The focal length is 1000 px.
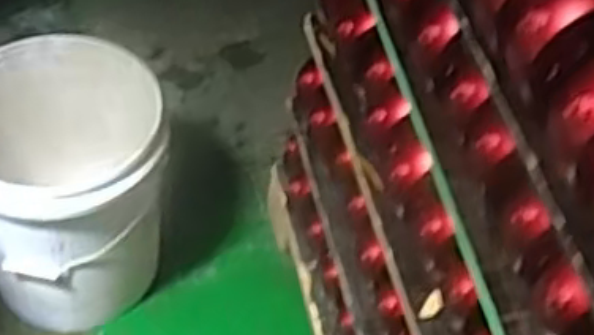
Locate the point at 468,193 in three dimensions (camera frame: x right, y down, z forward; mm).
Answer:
(171, 26, 999)

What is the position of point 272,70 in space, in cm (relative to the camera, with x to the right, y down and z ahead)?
(-4.7, -18.5, 190.2)

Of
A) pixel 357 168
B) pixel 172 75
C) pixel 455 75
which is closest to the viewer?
pixel 455 75

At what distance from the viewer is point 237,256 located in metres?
1.674

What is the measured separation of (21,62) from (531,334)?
88.7cm

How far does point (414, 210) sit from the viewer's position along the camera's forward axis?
1.147 m

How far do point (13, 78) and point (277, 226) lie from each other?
1.539ft

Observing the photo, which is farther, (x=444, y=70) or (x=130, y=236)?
(x=130, y=236)

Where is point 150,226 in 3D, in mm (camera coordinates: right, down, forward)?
(-202, 82, 1387)

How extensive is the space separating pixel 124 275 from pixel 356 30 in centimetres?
51.5

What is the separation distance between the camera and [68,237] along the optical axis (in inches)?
54.20

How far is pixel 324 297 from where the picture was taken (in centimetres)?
148.0

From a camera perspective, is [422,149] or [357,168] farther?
[357,168]

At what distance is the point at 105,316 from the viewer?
153.1 centimetres

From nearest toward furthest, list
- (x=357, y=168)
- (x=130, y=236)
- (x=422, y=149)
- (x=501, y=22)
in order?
1. (x=501, y=22)
2. (x=422, y=149)
3. (x=357, y=168)
4. (x=130, y=236)

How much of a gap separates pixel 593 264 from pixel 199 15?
138.6cm

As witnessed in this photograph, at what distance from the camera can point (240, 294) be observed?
5.284 feet

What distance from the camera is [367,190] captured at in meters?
1.255

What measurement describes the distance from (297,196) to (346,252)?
22.1cm

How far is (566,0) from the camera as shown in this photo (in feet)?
2.453

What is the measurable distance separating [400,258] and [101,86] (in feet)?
1.863

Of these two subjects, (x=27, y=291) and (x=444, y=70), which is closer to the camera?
(x=444, y=70)

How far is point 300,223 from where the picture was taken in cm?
154.8
